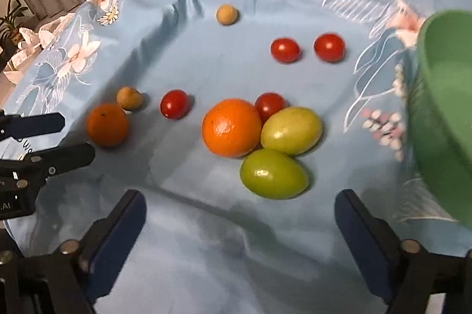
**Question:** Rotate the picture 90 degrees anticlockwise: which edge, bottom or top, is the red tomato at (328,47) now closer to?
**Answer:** top

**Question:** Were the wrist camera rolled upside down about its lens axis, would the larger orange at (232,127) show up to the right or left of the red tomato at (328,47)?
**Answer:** right

